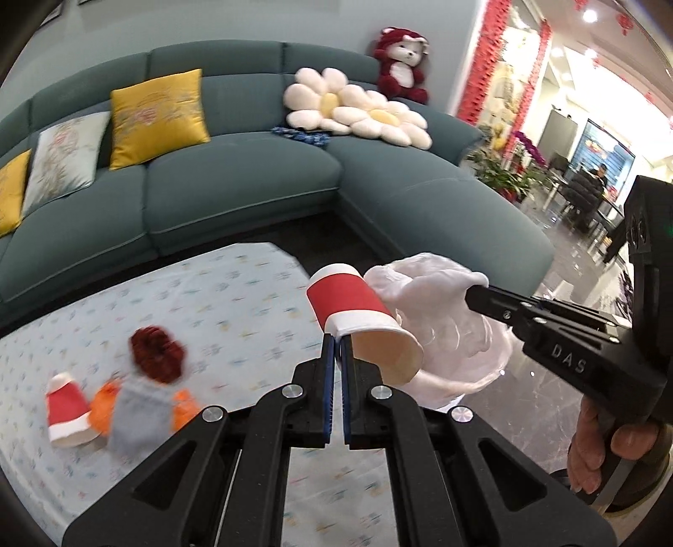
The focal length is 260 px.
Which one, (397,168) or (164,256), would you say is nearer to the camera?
(164,256)

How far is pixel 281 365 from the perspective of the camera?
0.976 feet

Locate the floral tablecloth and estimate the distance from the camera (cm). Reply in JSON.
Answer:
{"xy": [234, 304], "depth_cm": 34.9}

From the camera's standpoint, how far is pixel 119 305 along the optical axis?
295mm

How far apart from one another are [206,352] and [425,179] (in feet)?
2.862

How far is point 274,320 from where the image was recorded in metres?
0.342

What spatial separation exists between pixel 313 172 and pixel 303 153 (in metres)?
0.104

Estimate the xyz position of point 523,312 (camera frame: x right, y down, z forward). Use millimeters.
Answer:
(104, 21, 116)

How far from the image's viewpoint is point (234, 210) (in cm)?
73.7

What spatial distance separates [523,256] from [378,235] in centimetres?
49.2

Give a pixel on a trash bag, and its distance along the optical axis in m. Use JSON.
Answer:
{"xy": [425, 282], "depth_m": 0.175}

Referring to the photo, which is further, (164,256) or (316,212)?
(316,212)

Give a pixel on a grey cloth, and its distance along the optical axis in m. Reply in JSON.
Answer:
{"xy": [141, 415], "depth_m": 0.175}

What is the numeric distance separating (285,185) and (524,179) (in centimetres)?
245.7

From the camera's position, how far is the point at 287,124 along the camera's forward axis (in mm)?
1136

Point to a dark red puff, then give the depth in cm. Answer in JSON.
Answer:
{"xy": [158, 353], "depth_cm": 24.8}

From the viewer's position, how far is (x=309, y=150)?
91.5cm

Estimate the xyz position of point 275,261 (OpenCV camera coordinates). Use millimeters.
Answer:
(-102, -20, 420)

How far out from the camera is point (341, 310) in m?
0.135

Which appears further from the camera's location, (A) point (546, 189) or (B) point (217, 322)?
(A) point (546, 189)

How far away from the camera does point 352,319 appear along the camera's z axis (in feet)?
0.416
